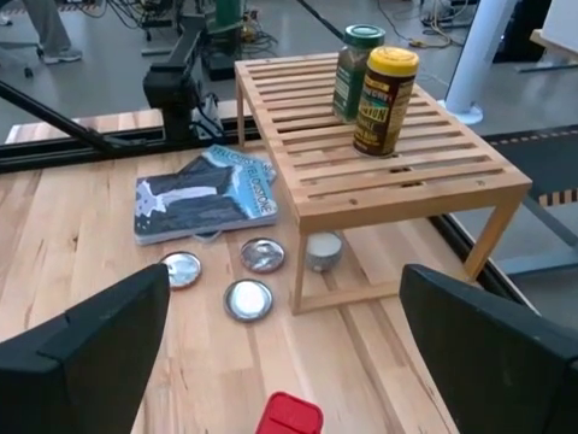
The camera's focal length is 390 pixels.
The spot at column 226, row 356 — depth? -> Estimated at 44.1 centimetres.
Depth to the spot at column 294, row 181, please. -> Approximately 41.3 centimetres.
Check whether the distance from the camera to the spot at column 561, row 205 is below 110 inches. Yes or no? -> yes
